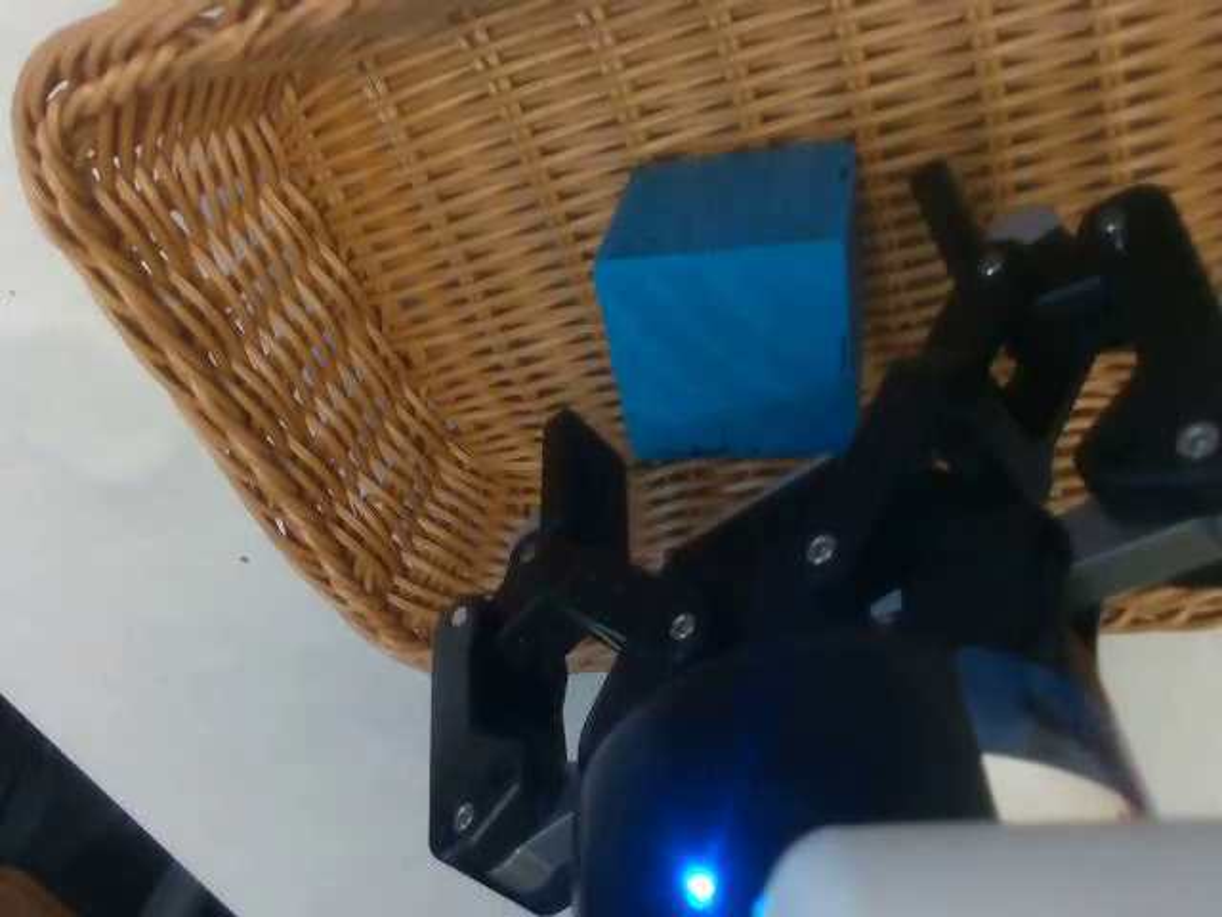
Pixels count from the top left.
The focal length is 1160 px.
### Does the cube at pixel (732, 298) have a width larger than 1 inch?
yes

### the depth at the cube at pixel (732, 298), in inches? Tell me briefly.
Looks like 8.9 inches.

